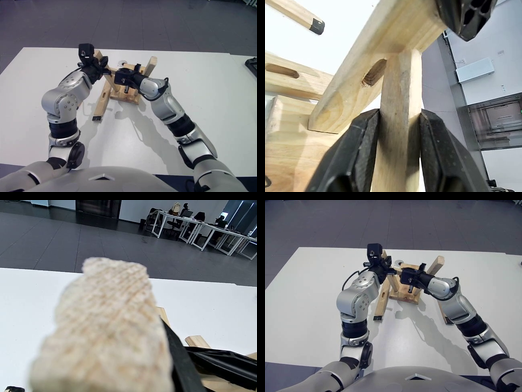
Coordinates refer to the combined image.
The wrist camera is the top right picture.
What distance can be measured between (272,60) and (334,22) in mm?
135

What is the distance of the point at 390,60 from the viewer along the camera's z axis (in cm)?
10.1

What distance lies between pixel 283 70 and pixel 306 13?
95mm

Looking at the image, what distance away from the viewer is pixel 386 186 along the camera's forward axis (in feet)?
0.28

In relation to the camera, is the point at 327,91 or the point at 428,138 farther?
the point at 327,91

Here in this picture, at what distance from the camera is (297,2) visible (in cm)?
20.7

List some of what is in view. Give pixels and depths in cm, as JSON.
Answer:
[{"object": "slotted leg", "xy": [390, 44], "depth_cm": 9.1}, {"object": "wooden crossbar", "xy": [395, 86], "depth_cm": 9.2}]

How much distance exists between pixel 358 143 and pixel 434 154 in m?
0.03

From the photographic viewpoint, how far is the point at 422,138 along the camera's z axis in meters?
0.08

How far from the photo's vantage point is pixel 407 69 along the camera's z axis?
8.9cm

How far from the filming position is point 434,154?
59 mm

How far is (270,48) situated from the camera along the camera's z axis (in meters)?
0.17

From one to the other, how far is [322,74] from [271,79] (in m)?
0.05

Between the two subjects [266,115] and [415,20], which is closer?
[415,20]

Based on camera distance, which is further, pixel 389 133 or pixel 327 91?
pixel 327 91

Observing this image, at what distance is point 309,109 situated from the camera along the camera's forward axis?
0.538 ft

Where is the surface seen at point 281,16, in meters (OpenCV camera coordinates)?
(-0.142, -0.101, 0.187)

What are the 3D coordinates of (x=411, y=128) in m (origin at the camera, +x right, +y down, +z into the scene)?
(0.010, 0.019, 0.078)
